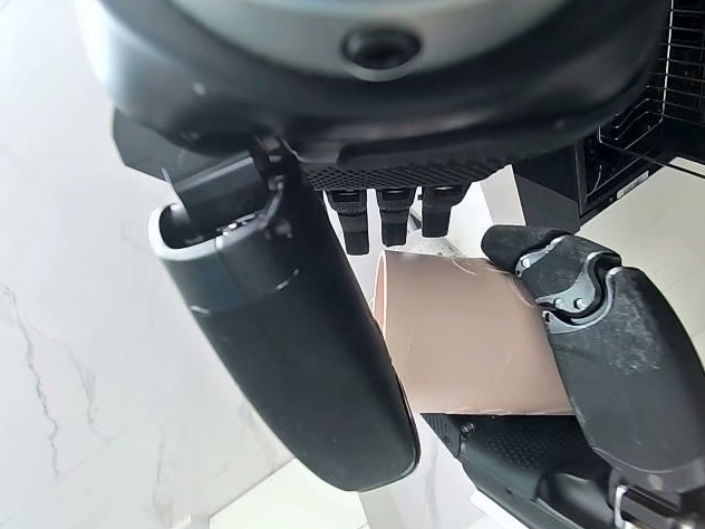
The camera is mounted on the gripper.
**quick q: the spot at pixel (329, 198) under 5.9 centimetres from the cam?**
no

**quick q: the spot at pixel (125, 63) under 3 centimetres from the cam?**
no

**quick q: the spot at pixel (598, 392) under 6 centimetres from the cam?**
no

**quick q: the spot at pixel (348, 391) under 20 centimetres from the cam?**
yes

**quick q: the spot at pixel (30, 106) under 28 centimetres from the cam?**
no

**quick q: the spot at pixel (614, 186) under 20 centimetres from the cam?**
no

